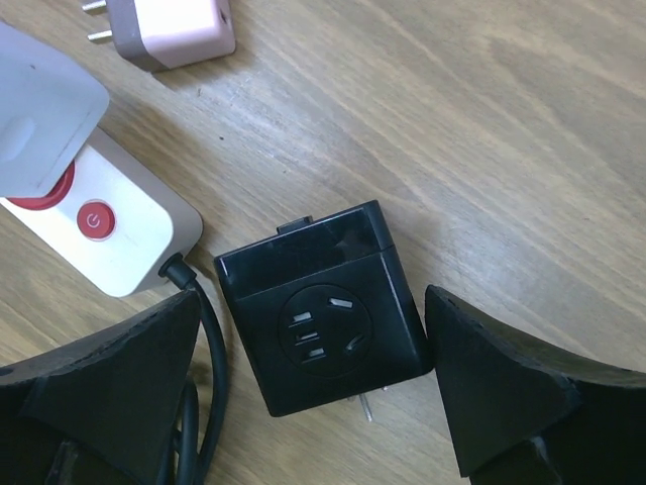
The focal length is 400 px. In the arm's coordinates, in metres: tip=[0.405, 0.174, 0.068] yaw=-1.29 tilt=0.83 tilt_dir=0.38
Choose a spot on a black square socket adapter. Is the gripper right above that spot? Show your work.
Black square socket adapter: at (317, 293)
Where the gripper would land: (311, 297)
Error right in the picture ≈ 0.006 m
Error up in the picture ≈ 0.005 m
Picture right, in the arm's axes = (cos(yaw), sin(yaw)) = (cos(-1.29), sin(-1.29)) = (0.277, -0.961)
Picture up, in the arm's axes = (-sin(yaw), cos(yaw)) = (0.961, 0.277)
Move = error right * picture right + error up * picture up = 0.006 * (0.277, -0.961) + 0.005 * (0.961, 0.277) = (0.006, -0.004) m
Target = tip + move = (0.405, 0.174) + (0.006, -0.004) = (0.411, 0.170) m
Length of the move = sqrt(0.006^2 + (-0.004)^2) = 0.007 m
Lined up (within 0.02 m)? 0.007 < 0.02, so yes
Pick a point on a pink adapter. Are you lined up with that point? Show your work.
Pink adapter: at (157, 34)
Where the gripper would land: (311, 297)
Error right in the picture ≈ -0.062 m
Error up in the picture ≈ 0.103 m
Picture right, in the arm's axes = (cos(yaw), sin(yaw)) = (cos(-1.29), sin(-1.29)) = (0.277, -0.961)
Picture up, in the arm's axes = (-sin(yaw), cos(yaw)) = (0.961, 0.277)
Move = error right * picture right + error up * picture up = -0.062 * (0.277, -0.961) + 0.103 * (0.961, 0.277) = (0.082, 0.088) m
Target = tip + move = (0.405, 0.174) + (0.082, 0.088) = (0.487, 0.262) m
Length of the move = sqrt(0.082^2 + 0.088^2) = 0.120 m
Lined up (within 0.02 m)? 0.120 >= 0.02, so no
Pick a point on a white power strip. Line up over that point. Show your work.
White power strip: at (115, 221)
Where the gripper would land: (311, 297)
Error right in the picture ≈ -0.083 m
Error up in the picture ≈ 0.029 m
Picture right, in the arm's axes = (cos(yaw), sin(yaw)) = (cos(-1.29), sin(-1.29)) = (0.277, -0.961)
Picture up, in the arm's axes = (-sin(yaw), cos(yaw)) = (0.961, 0.277)
Move = error right * picture right + error up * picture up = -0.083 * (0.277, -0.961) + 0.029 * (0.961, 0.277) = (0.005, 0.088) m
Target = tip + move = (0.405, 0.174) + (0.005, 0.088) = (0.410, 0.262) m
Length of the move = sqrt(0.005^2 + 0.088^2) = 0.088 m
Already lined up (within 0.02 m)? 0.088 >= 0.02, so no
